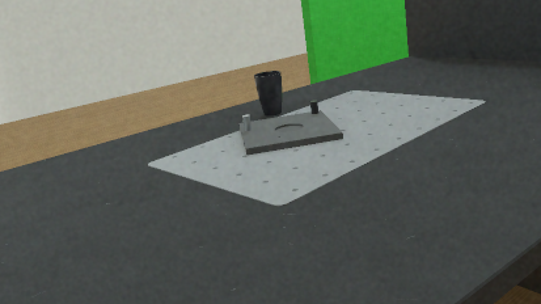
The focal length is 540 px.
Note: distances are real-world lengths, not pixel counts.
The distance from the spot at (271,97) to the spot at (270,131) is 16.2 cm.
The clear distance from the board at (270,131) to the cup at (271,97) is 6.5 cm.
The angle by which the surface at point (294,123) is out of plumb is 87 deg.
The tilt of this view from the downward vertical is 72 deg.
